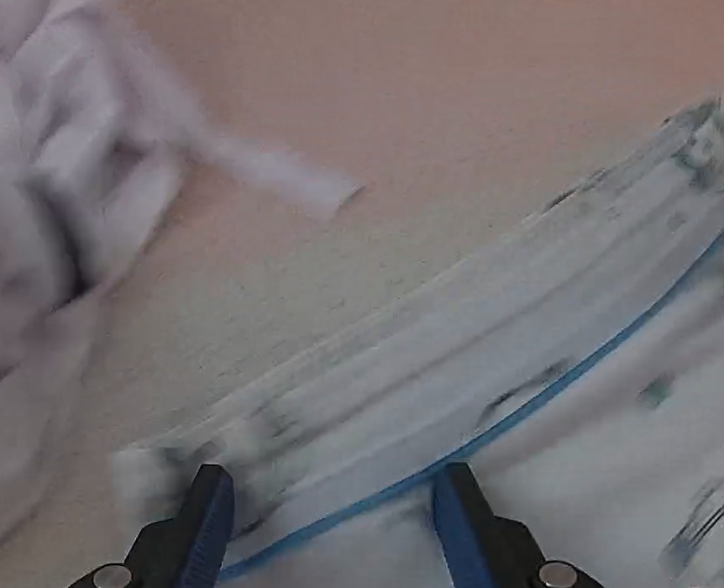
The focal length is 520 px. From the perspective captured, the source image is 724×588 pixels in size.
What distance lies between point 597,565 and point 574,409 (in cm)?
4.2

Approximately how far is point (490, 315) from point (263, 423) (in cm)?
6.7

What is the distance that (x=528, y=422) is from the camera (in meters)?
0.13

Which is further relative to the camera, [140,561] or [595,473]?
[595,473]

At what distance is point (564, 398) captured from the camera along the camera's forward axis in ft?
0.42

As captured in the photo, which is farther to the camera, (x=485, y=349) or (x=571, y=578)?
(x=485, y=349)

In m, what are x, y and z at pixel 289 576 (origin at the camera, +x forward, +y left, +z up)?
(0.111, 0.017, -0.068)

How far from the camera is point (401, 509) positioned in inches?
4.67

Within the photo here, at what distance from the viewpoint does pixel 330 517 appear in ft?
0.39

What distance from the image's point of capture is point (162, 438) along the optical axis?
5.27 inches

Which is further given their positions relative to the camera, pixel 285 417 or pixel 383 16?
pixel 383 16

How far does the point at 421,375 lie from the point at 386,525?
0.128 feet

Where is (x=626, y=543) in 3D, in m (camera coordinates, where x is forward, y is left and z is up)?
(0.111, -0.071, -0.063)

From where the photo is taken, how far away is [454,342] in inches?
5.30

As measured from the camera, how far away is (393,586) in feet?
0.36

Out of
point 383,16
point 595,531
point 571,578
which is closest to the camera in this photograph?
point 571,578

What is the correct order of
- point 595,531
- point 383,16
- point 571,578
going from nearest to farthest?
point 571,578, point 595,531, point 383,16

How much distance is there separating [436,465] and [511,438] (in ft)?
0.07

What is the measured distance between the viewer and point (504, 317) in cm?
13.7

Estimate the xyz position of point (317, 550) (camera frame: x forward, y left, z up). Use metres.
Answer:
(0.114, 0.010, -0.062)

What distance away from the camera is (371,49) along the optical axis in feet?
0.69

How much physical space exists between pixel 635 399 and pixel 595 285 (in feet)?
0.12

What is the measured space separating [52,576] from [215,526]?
75 millimetres
